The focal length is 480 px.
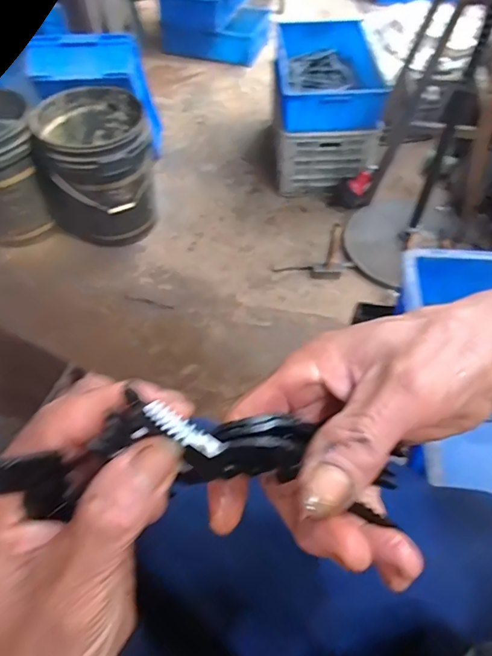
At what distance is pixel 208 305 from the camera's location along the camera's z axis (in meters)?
1.638

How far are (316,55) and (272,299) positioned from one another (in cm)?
115.8

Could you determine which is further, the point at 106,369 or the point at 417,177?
the point at 417,177

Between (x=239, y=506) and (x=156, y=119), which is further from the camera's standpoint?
(x=156, y=119)

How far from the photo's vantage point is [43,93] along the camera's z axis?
5.454 feet

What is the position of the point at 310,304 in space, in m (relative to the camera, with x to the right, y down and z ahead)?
(0.219, -0.081, 1.623)

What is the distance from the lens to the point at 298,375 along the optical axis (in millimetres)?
203

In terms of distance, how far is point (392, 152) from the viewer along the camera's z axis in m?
2.055

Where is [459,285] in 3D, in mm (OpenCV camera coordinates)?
(292, -58, 651)

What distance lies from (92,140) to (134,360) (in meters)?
0.897

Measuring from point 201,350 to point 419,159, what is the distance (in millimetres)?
1402

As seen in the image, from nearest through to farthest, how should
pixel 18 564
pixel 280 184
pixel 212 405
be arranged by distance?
pixel 18 564 → pixel 212 405 → pixel 280 184

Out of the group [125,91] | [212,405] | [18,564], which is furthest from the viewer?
[125,91]

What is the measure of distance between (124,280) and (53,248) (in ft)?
0.907

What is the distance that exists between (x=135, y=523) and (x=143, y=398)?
4.0 cm

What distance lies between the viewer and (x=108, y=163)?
154.0 centimetres

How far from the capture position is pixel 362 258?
183.4 centimetres

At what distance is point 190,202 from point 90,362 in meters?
0.782

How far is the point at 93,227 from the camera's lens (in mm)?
1784

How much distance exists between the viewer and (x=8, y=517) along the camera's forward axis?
159mm

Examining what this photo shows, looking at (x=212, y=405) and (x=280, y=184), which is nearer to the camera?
(x=212, y=405)

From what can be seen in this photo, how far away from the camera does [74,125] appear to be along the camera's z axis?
1.736 m

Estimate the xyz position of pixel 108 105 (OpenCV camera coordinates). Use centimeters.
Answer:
(-48.2, -78.3, 167.1)
